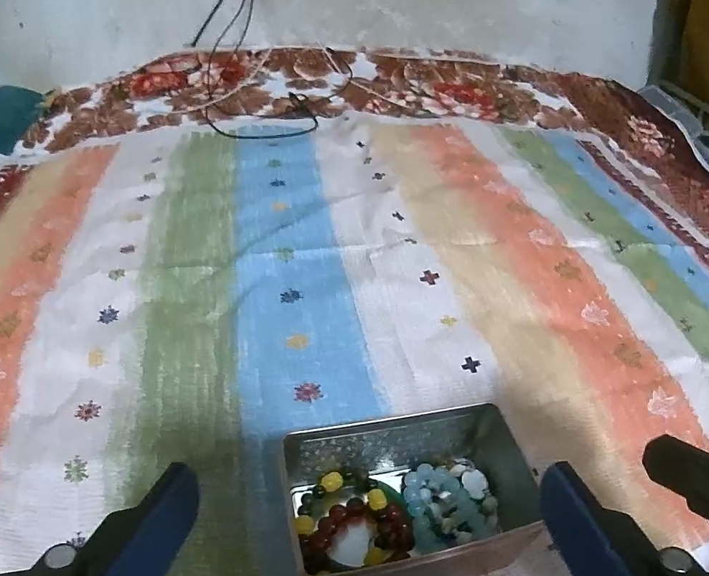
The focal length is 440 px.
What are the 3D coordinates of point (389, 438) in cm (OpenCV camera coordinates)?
(2.2, 9.5, 26.7)

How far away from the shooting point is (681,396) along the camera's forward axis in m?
0.355

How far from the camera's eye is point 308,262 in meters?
0.466

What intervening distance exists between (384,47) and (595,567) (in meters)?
1.135

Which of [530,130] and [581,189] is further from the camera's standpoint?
[530,130]

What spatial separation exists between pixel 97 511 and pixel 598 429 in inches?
15.75

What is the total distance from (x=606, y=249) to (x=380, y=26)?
2.527ft

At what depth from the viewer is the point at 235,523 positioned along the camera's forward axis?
248 mm

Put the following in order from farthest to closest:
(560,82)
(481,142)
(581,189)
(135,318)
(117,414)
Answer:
(560,82) → (481,142) → (581,189) → (135,318) → (117,414)

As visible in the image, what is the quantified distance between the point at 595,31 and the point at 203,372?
1.346m

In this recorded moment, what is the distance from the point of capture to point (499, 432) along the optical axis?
0.264 metres

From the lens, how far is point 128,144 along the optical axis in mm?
687

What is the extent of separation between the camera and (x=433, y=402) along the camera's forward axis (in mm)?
343

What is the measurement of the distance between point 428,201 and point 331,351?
11.30 inches

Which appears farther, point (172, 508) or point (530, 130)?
point (530, 130)

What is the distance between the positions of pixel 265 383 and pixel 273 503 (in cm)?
10.5

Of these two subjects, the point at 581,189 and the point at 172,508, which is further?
the point at 581,189

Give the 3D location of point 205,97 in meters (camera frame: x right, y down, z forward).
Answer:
(-0.308, -0.404, 0.826)

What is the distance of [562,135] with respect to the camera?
87.7 cm

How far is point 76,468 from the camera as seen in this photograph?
260 millimetres

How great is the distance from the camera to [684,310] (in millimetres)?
469

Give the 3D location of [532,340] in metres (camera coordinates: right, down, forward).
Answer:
(0.172, 0.047, 0.400)

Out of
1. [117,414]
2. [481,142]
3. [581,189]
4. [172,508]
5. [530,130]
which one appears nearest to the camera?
[172,508]
